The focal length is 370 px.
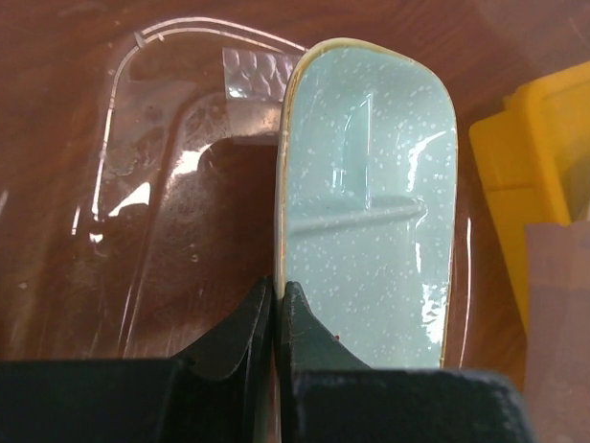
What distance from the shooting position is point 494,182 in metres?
0.266

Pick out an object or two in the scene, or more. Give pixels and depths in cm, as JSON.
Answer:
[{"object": "mint dish", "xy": [370, 203], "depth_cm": 19.2}]

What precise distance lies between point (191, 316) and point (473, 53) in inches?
10.94

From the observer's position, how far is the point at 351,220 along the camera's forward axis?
184 millimetres

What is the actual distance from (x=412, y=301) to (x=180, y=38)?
0.641ft

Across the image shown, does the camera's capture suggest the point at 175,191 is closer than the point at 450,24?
Yes

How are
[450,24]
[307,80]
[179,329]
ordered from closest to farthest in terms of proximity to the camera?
1. [307,80]
2. [179,329]
3. [450,24]

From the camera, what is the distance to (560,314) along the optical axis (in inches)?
8.78

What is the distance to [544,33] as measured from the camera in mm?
314

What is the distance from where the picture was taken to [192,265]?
0.673ft

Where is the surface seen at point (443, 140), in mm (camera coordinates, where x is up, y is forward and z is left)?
(45, 204, -82)

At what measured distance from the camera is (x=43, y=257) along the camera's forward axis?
180 millimetres

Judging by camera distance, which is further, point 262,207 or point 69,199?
point 262,207

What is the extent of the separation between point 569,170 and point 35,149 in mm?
391

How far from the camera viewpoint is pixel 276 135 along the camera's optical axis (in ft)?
0.732

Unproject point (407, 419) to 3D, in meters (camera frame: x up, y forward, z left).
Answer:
(-0.016, 0.030, -0.009)

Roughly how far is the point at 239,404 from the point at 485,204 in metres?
0.280

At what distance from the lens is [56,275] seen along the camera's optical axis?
18.2 centimetres
